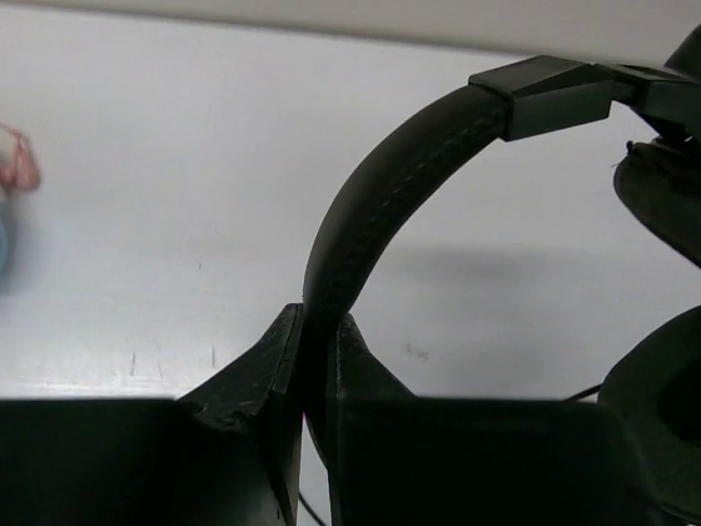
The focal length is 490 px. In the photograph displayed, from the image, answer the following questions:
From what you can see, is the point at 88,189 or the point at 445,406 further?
the point at 88,189

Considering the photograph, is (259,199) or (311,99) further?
(311,99)

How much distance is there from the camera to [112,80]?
17.37 inches

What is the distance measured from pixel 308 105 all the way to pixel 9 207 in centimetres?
27.6

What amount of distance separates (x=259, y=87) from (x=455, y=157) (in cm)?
39.9

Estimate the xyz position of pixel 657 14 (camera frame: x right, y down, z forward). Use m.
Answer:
(0.288, -0.232, 0.463)

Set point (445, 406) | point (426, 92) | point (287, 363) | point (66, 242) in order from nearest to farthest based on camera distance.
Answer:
point (445, 406) < point (287, 363) < point (66, 242) < point (426, 92)

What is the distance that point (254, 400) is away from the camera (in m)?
0.075

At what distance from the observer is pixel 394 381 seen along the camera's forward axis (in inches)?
3.42

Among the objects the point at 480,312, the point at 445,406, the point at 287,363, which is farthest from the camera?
the point at 480,312

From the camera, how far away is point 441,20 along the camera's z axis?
1.548 ft

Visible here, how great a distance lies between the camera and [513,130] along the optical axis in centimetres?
11.1

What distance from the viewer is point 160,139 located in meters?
0.438

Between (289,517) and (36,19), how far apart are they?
1.719ft

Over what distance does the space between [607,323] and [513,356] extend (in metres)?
0.105

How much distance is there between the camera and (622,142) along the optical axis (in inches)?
20.60

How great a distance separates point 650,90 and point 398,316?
0.338 meters

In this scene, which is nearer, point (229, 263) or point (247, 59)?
point (229, 263)

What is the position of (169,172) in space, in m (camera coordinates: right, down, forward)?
(-0.161, -0.081, 0.433)

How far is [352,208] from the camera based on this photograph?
11.6 centimetres

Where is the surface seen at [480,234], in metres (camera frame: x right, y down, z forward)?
(0.124, -0.027, 0.473)

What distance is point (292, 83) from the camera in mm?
472

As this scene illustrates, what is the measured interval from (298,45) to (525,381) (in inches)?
15.17
